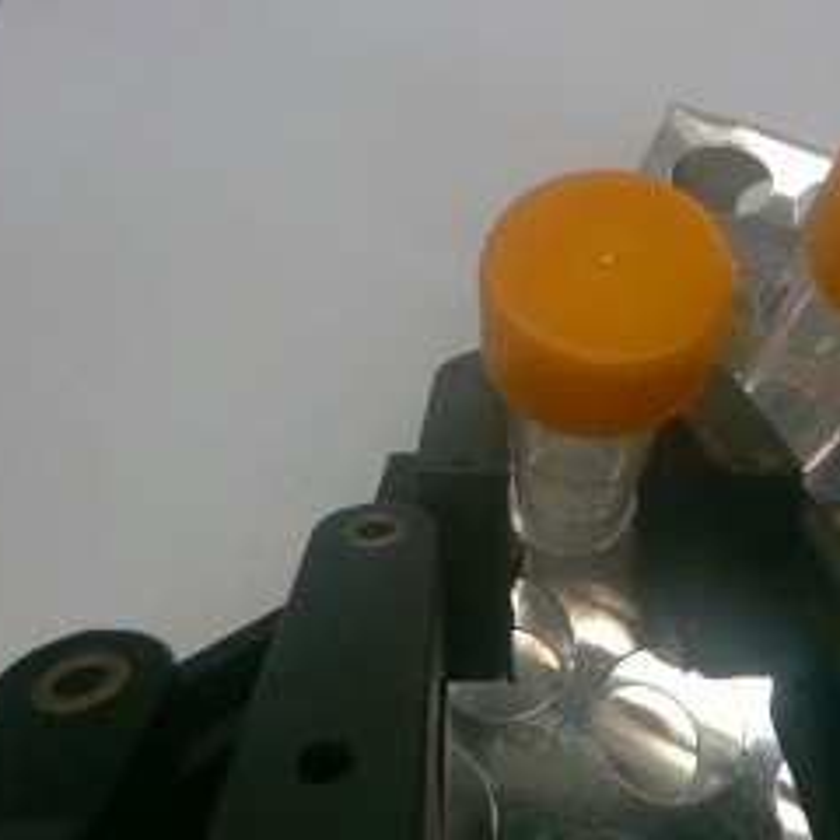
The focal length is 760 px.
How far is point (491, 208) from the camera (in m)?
0.236
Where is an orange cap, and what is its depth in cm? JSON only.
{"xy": [607, 260], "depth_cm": 6.0}
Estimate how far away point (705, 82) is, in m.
0.263
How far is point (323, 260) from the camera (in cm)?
22.6
